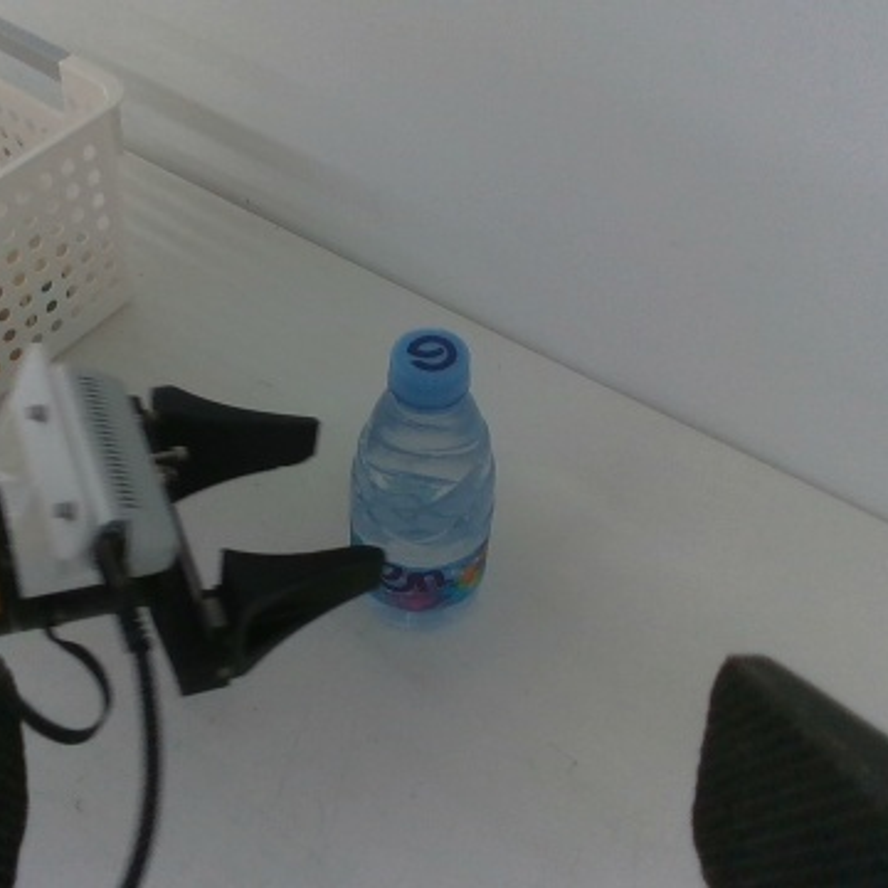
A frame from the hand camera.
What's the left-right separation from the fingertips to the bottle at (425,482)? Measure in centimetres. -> 4.3 cm right
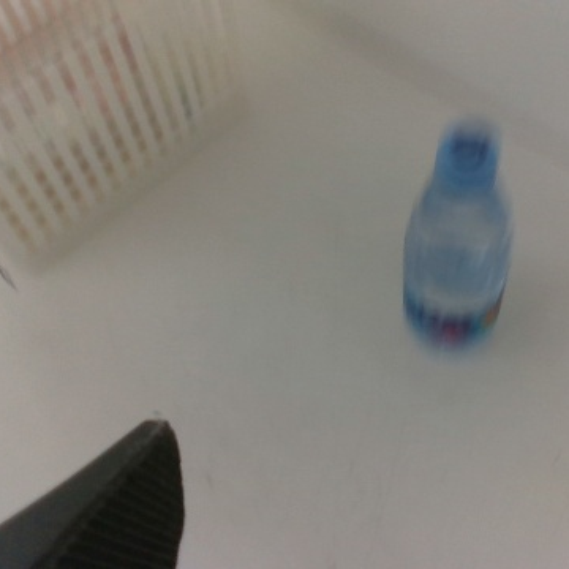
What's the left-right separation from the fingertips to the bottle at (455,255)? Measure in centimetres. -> 4.6 cm right
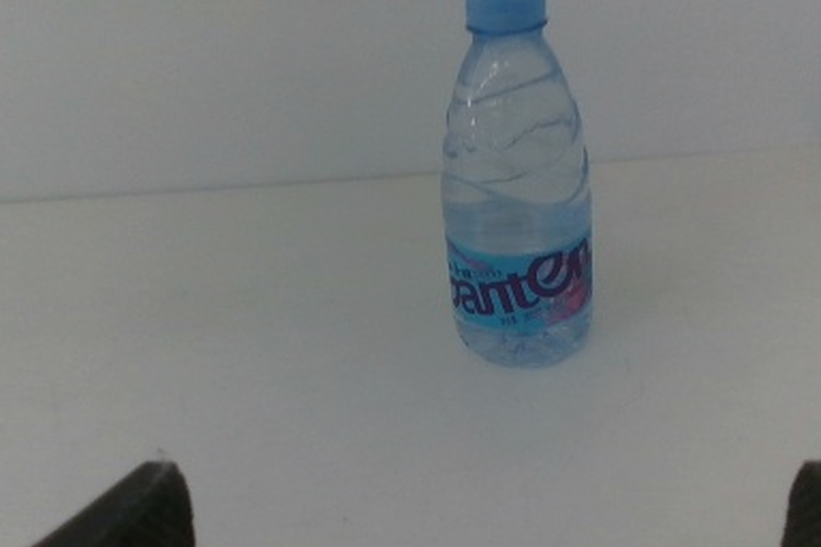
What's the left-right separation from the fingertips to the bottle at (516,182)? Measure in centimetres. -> 2.5 cm right
